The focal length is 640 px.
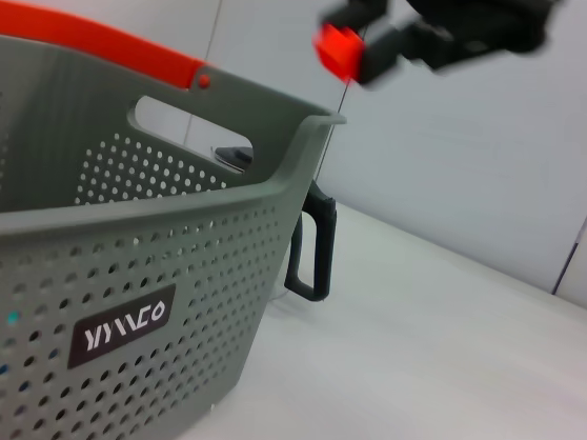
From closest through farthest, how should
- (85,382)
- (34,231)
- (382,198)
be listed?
(34,231) < (85,382) < (382,198)

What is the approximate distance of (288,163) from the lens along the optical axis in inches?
12.97

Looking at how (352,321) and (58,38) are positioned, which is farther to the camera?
(352,321)

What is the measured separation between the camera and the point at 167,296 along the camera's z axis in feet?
0.920

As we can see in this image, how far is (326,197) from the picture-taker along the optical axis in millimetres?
538

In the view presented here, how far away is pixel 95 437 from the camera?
274mm

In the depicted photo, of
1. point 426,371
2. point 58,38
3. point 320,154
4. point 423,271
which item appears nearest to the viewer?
point 320,154

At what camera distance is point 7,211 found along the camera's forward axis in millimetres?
484

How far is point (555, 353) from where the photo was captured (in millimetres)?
682

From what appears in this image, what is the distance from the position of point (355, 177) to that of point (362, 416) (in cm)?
58.6

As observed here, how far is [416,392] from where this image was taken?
0.504 meters

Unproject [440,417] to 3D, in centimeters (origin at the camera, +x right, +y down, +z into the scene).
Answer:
(10.8, 14.5, 48.1)

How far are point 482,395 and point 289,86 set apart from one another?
45.6 cm

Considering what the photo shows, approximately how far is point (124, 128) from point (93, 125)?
2.7 cm

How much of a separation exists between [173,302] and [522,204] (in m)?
0.709

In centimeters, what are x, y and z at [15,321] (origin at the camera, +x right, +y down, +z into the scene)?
(-9.2, 3.4, 21.0)

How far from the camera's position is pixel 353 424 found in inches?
17.07

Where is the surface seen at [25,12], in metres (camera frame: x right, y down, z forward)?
(-0.185, -0.144, 0.440)

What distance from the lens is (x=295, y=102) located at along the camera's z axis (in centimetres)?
40.9

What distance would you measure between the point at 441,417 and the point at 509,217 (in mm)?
485

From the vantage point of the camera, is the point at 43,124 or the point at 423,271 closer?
the point at 43,124

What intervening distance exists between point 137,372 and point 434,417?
0.891 ft

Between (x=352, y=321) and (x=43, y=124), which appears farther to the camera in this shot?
(x=352, y=321)
